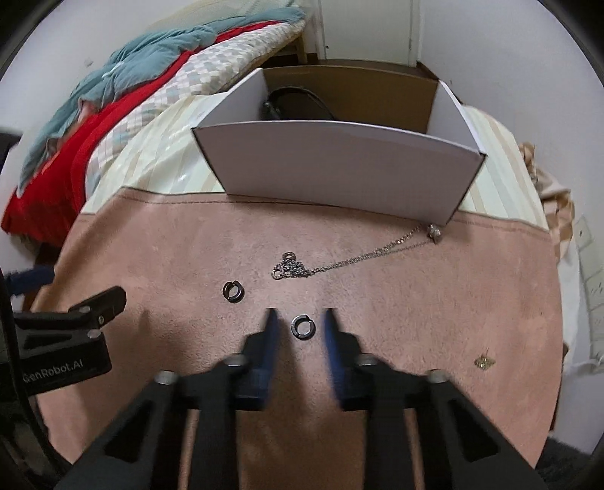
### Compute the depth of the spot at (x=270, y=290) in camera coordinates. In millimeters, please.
142

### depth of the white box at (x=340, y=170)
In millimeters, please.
132

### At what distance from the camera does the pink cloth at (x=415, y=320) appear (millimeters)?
122

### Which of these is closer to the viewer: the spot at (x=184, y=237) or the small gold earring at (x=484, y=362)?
small gold earring at (x=484, y=362)

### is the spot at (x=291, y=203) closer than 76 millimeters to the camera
No

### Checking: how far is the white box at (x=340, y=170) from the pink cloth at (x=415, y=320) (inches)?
4

